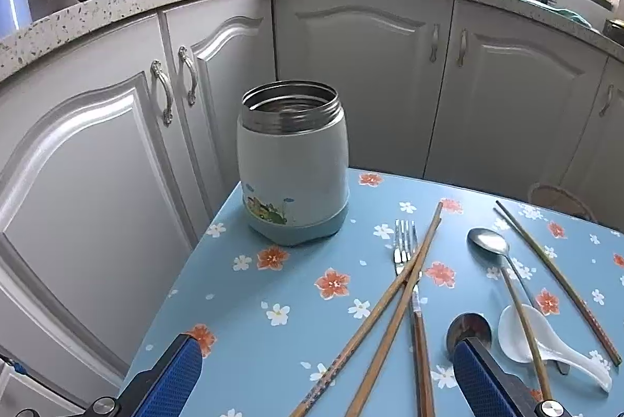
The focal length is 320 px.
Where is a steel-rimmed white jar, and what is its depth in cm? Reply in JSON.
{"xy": [292, 139], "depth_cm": 22.6}
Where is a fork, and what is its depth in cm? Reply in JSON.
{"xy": [404, 231], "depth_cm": 31.8}
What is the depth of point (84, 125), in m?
0.28
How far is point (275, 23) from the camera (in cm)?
68.5
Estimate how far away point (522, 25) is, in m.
0.52
